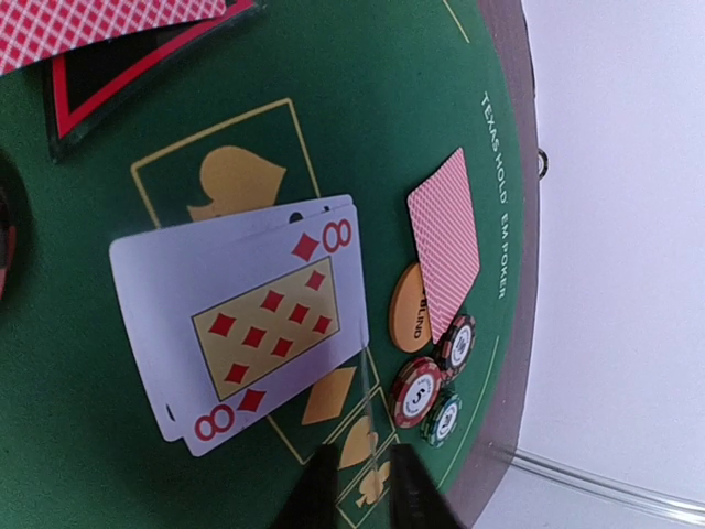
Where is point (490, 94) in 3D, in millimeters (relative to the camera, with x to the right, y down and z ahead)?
(90, -113, 225)

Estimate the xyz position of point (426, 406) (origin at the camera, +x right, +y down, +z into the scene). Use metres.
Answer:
(0.040, 0.084, 0.203)

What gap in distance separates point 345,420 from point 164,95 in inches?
5.79

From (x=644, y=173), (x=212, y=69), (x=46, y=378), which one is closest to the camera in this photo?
(x=46, y=378)

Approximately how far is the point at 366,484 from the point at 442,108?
209mm

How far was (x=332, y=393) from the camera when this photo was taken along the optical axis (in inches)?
5.90

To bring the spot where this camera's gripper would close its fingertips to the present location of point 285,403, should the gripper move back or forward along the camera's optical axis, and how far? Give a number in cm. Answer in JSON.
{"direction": "forward", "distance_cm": 3.8}

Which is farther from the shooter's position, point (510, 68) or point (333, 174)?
point (510, 68)

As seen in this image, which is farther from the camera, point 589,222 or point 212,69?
point 589,222

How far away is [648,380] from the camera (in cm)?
38.3

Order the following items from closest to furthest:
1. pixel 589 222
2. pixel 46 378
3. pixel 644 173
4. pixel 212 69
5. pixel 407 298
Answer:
pixel 46 378
pixel 212 69
pixel 407 298
pixel 644 173
pixel 589 222

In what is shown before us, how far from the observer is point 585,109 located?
315mm

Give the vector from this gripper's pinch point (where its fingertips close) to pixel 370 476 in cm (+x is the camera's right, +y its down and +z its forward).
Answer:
(0.6, 6.8, 9.6)

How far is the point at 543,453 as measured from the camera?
0.566 meters

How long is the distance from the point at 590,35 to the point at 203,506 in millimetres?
452

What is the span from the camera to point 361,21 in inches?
4.97

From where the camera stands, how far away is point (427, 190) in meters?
0.173

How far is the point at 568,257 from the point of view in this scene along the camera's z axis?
1.318 feet

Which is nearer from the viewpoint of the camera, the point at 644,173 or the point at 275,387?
the point at 275,387

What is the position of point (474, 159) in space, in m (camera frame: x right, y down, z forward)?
(0.071, -0.063, 0.217)

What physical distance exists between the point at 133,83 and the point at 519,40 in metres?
0.320

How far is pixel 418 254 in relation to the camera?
18.1cm

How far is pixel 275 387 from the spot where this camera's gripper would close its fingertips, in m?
0.046

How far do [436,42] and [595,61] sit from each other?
0.797ft

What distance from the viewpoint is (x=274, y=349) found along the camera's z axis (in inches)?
4.82

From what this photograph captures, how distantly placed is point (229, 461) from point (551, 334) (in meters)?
0.468

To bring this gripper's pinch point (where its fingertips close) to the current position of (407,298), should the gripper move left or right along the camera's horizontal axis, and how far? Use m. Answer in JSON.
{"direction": "right", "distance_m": 0.021}
